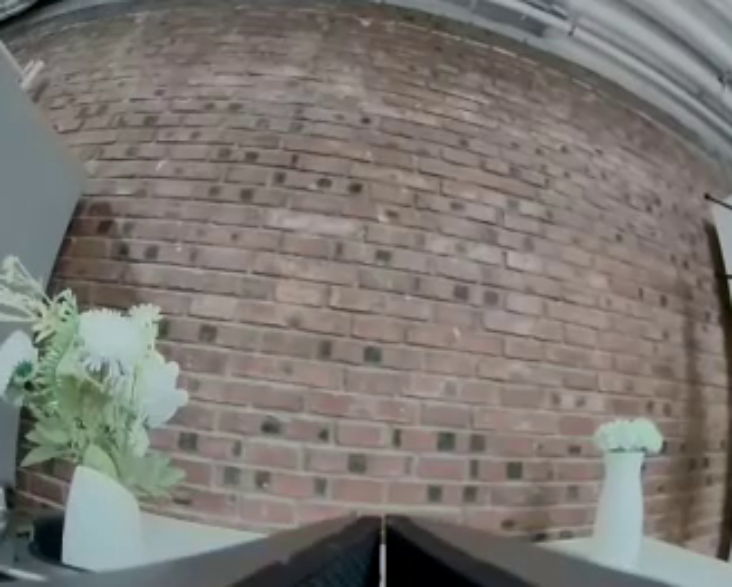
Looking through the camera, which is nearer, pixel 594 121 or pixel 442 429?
pixel 442 429

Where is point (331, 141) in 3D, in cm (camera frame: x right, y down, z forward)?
(-9.5, -41.4, 89.0)

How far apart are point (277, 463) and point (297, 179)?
2.205 feet

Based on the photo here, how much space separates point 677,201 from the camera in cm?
104.4

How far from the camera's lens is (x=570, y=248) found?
0.878 metres

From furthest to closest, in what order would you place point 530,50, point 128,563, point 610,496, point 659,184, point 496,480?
point 530,50 → point 659,184 → point 496,480 → point 610,496 → point 128,563

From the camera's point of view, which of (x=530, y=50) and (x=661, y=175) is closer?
(x=661, y=175)

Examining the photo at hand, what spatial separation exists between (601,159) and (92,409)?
4.775ft

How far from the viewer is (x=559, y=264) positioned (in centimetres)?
85.5

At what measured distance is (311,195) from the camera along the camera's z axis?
32.68 inches

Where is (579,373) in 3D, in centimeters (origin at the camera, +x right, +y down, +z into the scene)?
(55.8, 19.9, 76.1)

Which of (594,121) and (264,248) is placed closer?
(264,248)

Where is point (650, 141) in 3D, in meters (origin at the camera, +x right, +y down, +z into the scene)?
(1.208, -0.704, 1.137)

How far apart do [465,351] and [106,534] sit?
71.5 centimetres

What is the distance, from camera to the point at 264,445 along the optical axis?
2.089 feet

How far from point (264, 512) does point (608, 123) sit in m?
1.726

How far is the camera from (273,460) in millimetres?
629

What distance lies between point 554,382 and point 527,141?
0.762 m

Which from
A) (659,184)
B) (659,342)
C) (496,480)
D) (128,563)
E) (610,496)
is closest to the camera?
(128,563)

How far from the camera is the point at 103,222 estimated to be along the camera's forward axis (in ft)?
2.467

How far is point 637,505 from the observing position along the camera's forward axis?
0.422 metres

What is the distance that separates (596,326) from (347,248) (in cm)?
71.1

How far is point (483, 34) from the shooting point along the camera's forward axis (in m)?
1.175
